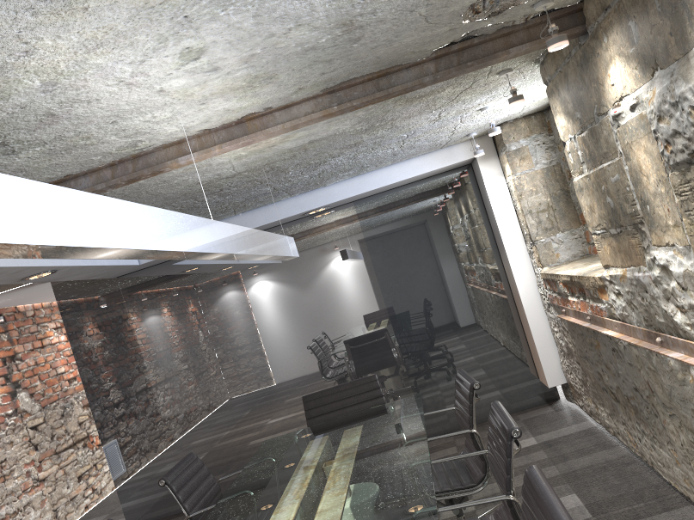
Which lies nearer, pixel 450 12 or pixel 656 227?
pixel 450 12

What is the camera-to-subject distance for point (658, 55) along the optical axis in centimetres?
230

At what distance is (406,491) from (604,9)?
1.77 meters

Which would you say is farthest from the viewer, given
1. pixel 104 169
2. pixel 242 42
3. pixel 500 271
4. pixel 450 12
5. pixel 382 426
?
pixel 500 271

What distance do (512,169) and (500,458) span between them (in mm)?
3250

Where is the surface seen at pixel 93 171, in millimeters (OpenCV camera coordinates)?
(-1007, -351, 3055)

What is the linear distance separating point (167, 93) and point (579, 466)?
320 cm

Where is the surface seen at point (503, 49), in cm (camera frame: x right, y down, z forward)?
(60, -81, 295)

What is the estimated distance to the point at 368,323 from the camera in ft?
20.3

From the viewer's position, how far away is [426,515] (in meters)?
2.19

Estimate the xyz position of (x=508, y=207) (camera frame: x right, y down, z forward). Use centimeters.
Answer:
(121, -39, 569)

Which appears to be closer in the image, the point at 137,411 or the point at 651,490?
the point at 651,490

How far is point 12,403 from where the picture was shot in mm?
5236

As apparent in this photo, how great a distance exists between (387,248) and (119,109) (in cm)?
389

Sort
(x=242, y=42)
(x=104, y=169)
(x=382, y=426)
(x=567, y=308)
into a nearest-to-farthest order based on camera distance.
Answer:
(x=242, y=42), (x=104, y=169), (x=382, y=426), (x=567, y=308)

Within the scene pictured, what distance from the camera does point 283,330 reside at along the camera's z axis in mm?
6225

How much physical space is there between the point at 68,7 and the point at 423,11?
1.14 m

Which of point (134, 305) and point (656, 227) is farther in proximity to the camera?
point (134, 305)

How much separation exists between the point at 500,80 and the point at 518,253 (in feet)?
6.91

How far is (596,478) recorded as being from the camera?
160 inches

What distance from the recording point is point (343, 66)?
2.71m

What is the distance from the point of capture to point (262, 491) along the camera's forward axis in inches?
122

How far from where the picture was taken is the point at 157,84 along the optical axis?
229cm
